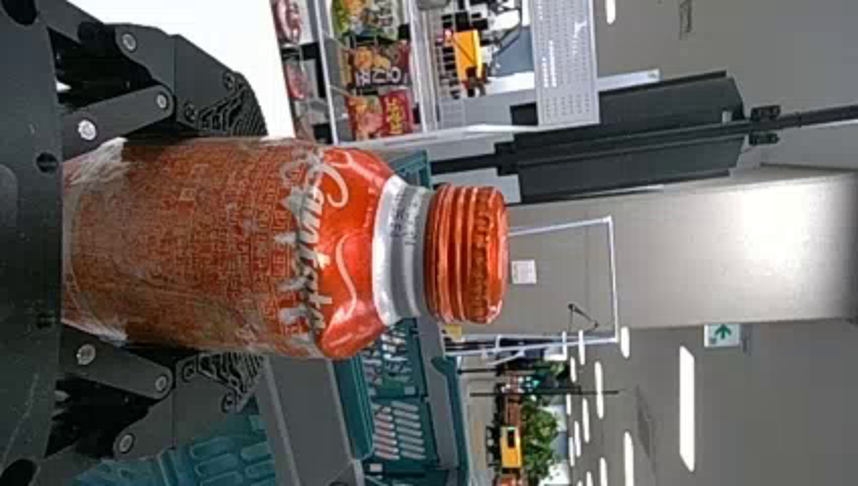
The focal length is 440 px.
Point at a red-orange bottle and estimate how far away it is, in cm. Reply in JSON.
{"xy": [223, 244], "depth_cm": 11.7}
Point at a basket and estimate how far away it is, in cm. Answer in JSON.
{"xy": [399, 406], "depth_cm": 58.7}
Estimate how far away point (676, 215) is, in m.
2.11
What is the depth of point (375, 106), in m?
1.46
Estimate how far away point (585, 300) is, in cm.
227.6
